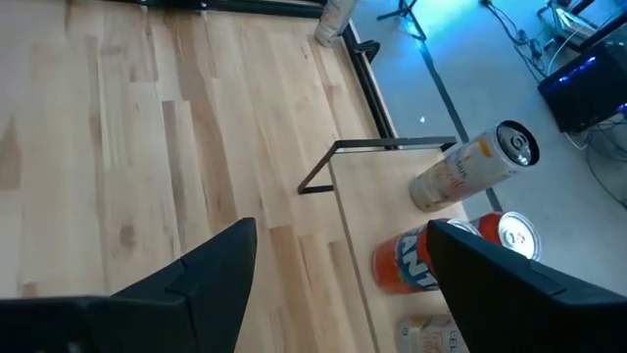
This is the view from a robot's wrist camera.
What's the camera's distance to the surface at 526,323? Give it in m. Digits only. 0.064
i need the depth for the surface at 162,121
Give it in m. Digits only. 0.521
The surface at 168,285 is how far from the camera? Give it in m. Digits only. 0.062
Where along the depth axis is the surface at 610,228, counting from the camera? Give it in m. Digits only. 2.191
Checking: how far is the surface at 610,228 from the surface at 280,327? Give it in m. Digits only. 2.716
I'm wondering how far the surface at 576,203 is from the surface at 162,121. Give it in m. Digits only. 2.642
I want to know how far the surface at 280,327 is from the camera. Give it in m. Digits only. 0.459
